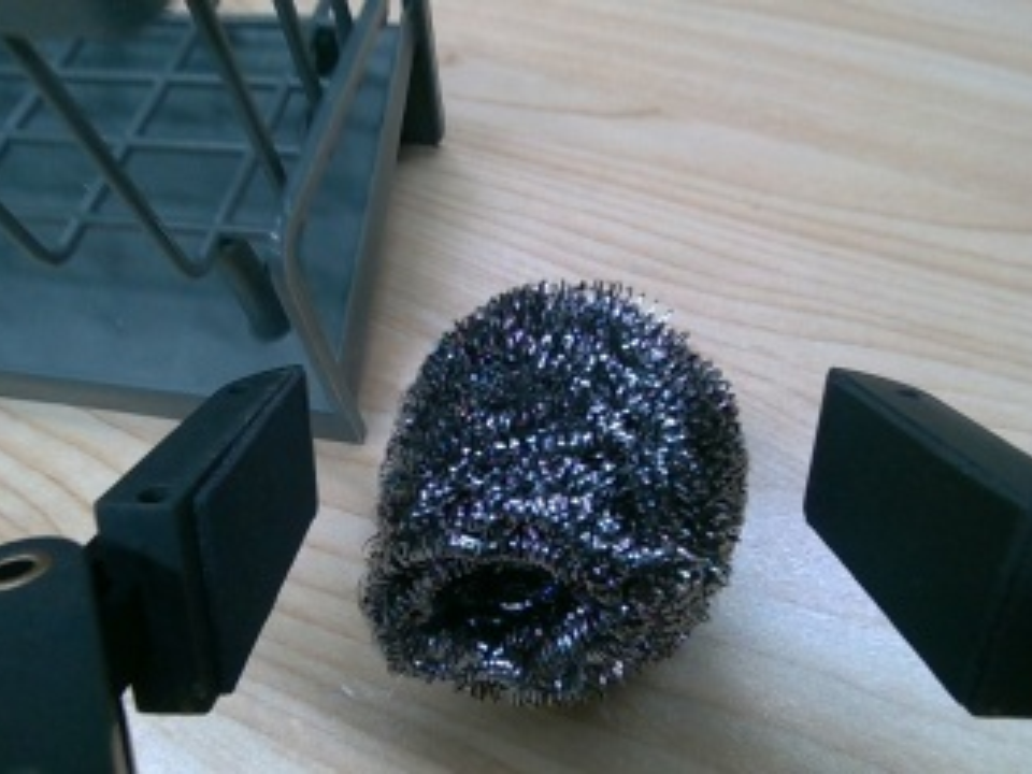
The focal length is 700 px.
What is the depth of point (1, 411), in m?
0.16
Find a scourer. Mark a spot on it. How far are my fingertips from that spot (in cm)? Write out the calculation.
Where the fingertips would meet: at (560, 427), depth: about 11.2 cm
Scourer: at (565, 491), depth: about 8.8 cm
Forward = object depth - fingertip depth = 8.8 - 11.2 = -2.4 cm
Right of the fingertips: about -0.1 cm
Down from the fingertips: about 0.7 cm
Total distance = sqrt(forward^2 + right^2 + down^2) = sqrt((-2.4)^2 + (-0.1)^2 + 0.7^2) = 2.5 cm
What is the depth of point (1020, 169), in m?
0.18
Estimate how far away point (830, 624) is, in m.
0.13
